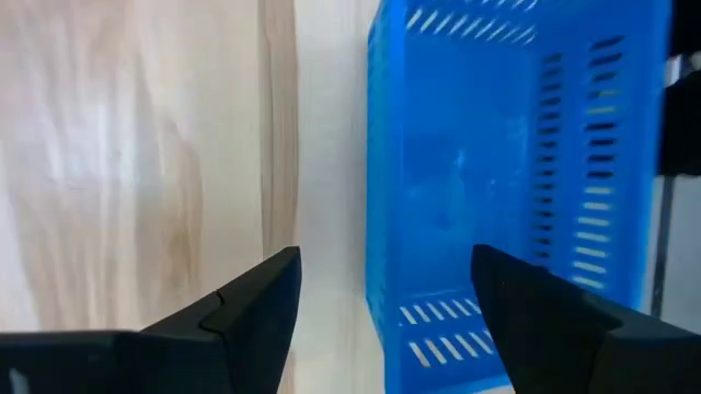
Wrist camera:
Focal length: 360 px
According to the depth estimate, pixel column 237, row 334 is 62mm from the camera.
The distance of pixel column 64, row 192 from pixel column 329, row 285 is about 111mm.
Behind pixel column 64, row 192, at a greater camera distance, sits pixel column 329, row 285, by 36mm.
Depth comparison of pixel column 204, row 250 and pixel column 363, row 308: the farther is pixel column 363, row 308.
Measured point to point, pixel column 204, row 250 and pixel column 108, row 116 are 62mm apart.
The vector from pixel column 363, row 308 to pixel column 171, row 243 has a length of 91mm.
